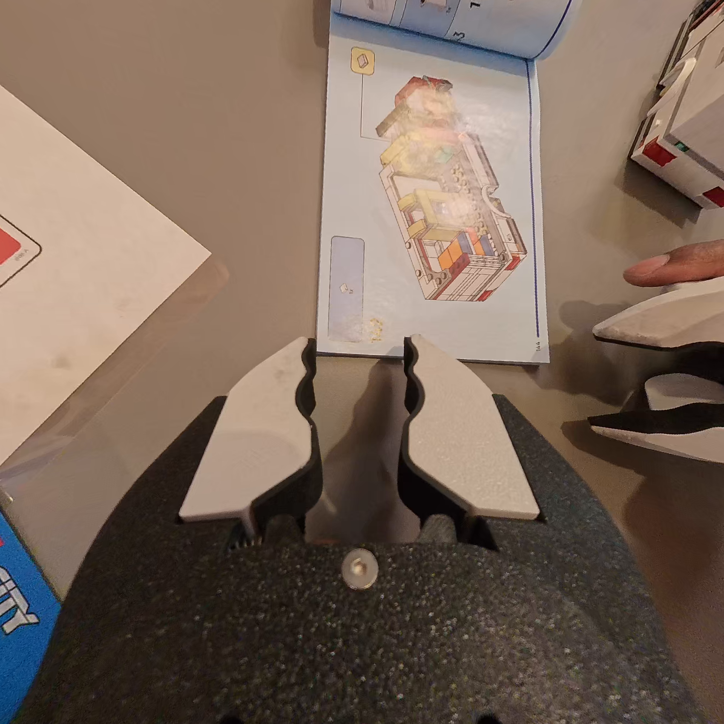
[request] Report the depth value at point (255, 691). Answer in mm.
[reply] About 38 mm from the camera.
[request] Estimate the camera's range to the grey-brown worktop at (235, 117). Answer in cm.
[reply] The camera is 15.7 cm from the grey-brown worktop at (235, 117).
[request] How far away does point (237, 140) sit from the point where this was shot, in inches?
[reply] It's roughly 6.1 in from the lens.
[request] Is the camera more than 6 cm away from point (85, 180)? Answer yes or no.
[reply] yes
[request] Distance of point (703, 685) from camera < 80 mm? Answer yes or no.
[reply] no
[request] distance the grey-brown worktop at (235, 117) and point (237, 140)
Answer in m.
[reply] 0.012 m or so.
